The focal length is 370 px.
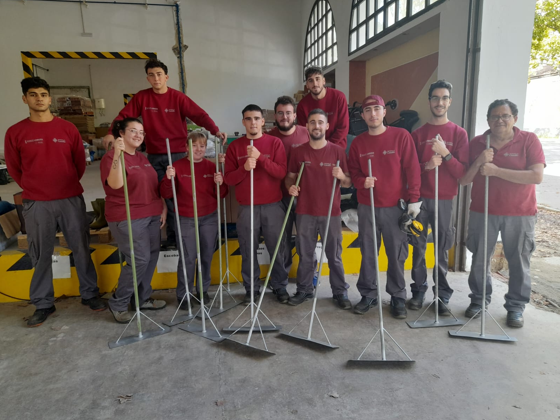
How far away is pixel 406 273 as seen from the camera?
151 inches

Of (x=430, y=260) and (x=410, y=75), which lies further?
(x=410, y=75)

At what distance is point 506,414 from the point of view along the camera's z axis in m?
1.88

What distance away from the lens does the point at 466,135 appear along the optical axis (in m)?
2.81

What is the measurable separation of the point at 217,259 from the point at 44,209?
60.0 inches

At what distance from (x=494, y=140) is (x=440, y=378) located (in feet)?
5.65

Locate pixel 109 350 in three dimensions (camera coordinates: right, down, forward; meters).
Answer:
(-1.18, 0.97, 2.53)

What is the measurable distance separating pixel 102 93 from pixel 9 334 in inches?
544

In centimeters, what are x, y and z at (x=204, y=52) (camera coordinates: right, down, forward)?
(-191, -397, 928)

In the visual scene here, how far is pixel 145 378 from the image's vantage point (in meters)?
2.22

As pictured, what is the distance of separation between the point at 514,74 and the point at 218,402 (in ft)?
11.9

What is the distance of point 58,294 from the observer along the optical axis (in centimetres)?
338

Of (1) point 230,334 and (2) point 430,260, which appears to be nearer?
(1) point 230,334

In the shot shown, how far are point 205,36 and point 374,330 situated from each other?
8.74 metres

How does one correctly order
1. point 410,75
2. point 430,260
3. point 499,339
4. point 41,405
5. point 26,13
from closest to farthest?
point 41,405, point 499,339, point 430,260, point 410,75, point 26,13

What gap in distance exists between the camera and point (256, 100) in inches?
392

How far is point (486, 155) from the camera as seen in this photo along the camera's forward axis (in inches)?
102

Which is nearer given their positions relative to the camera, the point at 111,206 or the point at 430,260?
the point at 111,206

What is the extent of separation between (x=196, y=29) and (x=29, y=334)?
835cm

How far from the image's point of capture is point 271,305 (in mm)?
3185

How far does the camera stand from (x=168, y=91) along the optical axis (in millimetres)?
3278

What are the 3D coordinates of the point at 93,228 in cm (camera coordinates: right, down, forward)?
(-187, 19, 366)

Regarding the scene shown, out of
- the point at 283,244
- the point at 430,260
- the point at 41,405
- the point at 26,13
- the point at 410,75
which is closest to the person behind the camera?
the point at 41,405
